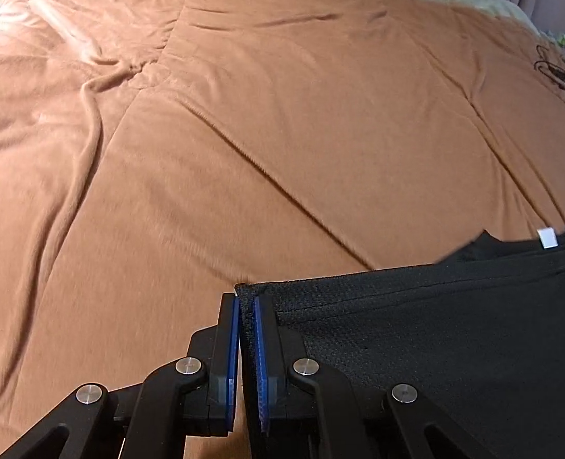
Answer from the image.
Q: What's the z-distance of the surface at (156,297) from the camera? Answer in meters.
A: 0.167 meters
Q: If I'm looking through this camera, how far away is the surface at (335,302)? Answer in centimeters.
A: 13.2 centimeters
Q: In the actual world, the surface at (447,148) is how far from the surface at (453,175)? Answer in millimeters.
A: 37 millimeters
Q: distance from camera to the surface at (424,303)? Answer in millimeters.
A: 134 millimeters
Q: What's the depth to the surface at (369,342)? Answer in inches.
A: 4.9 inches
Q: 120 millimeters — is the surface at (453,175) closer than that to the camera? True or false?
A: false
